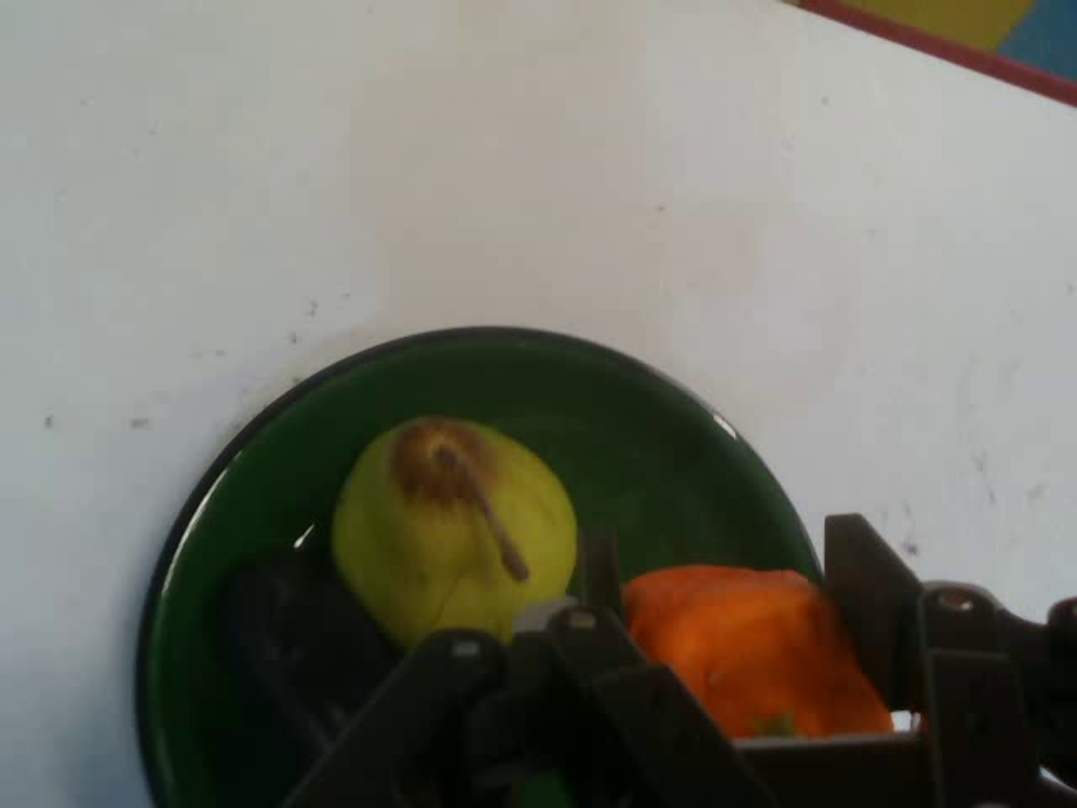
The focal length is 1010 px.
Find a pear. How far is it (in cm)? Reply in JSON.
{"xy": [453, 522], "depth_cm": 28.5}
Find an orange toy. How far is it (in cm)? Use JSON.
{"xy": [749, 648], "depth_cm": 15.9}
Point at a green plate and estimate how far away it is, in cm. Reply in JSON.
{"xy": [673, 438], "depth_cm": 36.7}
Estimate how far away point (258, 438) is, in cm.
33.8
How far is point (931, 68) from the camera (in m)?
0.463
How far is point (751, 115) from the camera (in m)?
0.441
